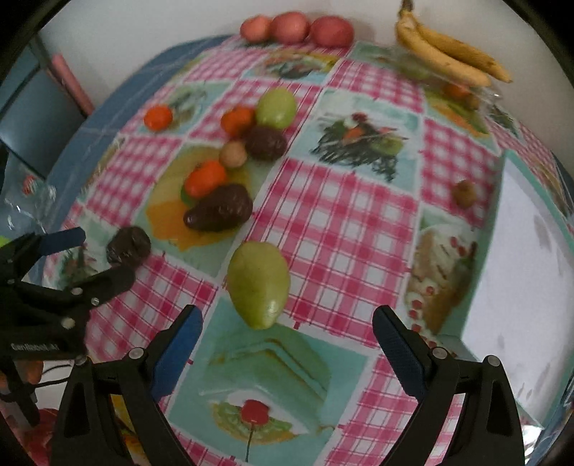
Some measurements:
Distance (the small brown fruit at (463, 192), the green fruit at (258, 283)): 0.18 m
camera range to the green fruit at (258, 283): 0.12 m
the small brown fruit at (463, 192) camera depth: 0.14 m
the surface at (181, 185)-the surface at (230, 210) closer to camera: the surface at (230, 210)
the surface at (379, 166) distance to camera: 0.17 m
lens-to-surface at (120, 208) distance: 0.19 m
